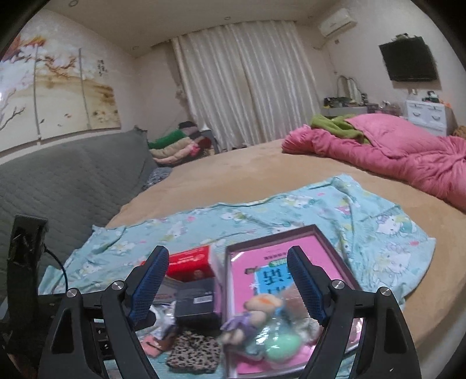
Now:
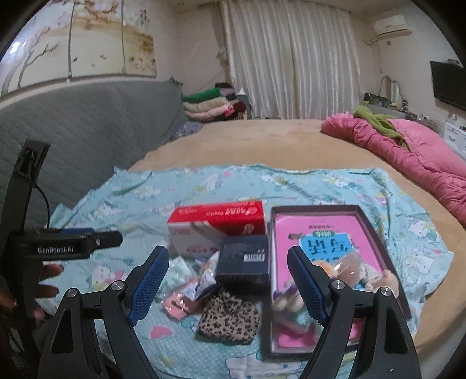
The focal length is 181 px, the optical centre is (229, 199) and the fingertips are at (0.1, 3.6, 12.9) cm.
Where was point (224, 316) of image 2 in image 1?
[187, 350]
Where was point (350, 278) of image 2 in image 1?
[295, 307]
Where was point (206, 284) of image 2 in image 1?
[166, 326]
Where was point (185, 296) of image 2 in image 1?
[154, 337]
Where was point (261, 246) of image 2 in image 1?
[209, 288]
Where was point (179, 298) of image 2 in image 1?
[152, 339]
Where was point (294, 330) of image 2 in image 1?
[250, 358]
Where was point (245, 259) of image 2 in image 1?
[195, 301]
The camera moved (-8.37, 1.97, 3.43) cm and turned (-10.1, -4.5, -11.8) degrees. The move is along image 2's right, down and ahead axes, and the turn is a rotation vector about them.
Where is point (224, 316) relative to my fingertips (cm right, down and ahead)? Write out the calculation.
Same point in image 1: (187, 350)
Lens distortion: too large to triangulate
Estimated depth: about 21.0 cm
Right of the camera: about -0.7 cm
Down from the camera: about 16.0 cm
Offset = (right, down, depth) - fingertips = (-0.7, 16.0, 21.0) - (0.1, 3.6, 12.9) = (-0.8, 12.4, 8.1) cm
Between the fingers? no
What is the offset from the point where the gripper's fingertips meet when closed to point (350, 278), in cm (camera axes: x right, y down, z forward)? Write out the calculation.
Same point in image 1: (295, 307)
Lens distortion: too large to triangulate
Estimated depth: about 18.9 cm
Right of the camera: about 16.5 cm
Down from the camera: about 10.8 cm
Offset = (right, down, depth) - fingertips = (16.5, 10.8, 18.9) - (0.1, 3.6, 12.9) = (16.4, 7.2, 6.0) cm
Between the fingers? no
